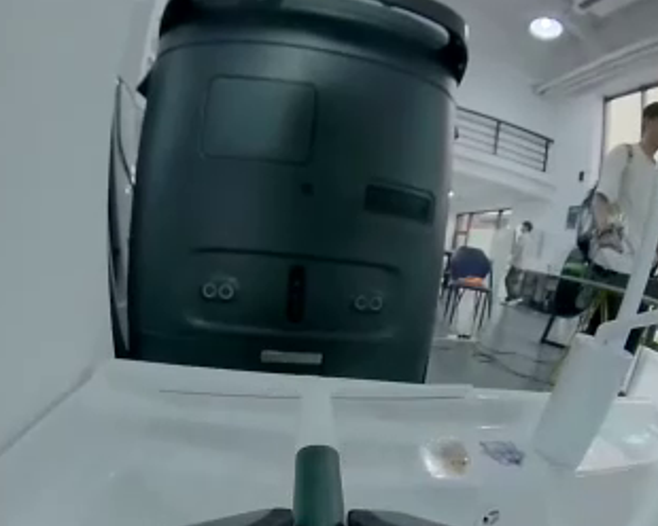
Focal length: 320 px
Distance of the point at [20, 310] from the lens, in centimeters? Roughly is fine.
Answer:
Approximately 16 cm.
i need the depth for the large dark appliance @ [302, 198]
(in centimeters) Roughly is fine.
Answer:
Looks like 47 cm.
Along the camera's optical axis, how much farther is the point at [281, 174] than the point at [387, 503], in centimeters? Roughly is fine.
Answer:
The gap is 29 cm.
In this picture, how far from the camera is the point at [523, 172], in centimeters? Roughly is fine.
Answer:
Close to 570 cm.
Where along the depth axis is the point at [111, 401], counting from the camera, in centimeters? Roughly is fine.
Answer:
21 cm, roughly.
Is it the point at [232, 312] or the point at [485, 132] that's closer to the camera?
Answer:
The point at [232, 312], by the look of it.
